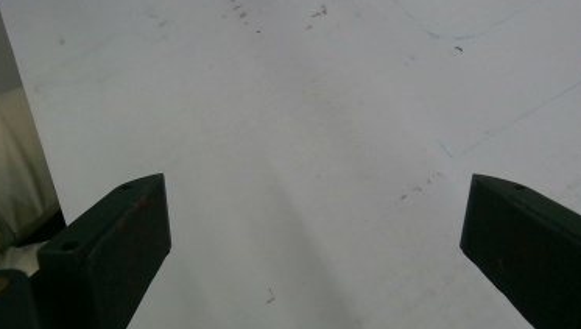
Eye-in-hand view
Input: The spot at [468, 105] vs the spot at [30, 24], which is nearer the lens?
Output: The spot at [468, 105], by the look of it.
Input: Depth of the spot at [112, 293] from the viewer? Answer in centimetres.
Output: Roughly 6.6 cm.
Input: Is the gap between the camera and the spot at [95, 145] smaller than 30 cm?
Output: Yes.
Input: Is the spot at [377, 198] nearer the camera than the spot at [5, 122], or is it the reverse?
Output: The spot at [377, 198] is nearer the lens.
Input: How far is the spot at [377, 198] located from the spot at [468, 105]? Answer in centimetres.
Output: Looks like 10.0 cm.
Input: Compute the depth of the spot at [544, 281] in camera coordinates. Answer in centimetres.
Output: About 7.3 cm.
